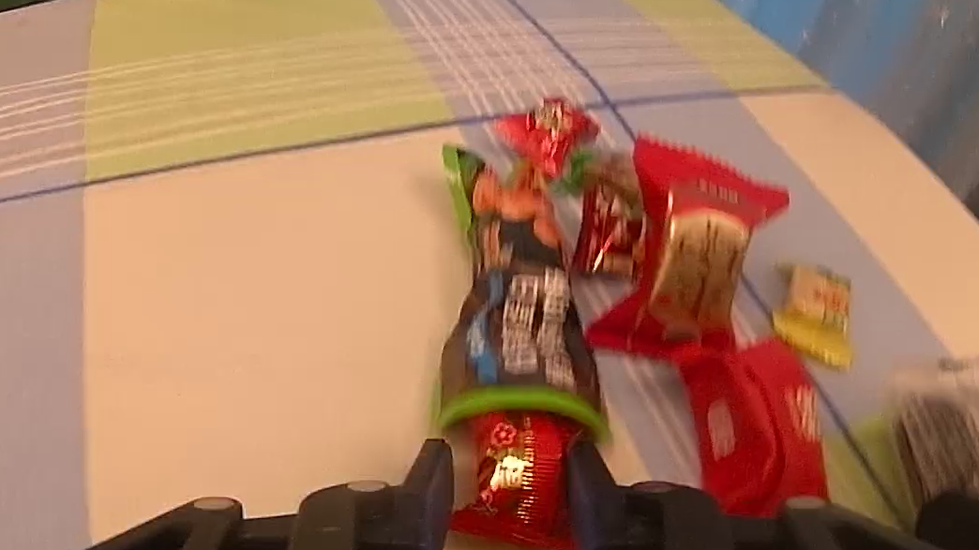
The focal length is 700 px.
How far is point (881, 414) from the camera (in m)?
0.214
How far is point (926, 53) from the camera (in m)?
0.856
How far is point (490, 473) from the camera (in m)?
0.152
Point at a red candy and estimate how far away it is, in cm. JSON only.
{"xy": [700, 207], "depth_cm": 20.1}
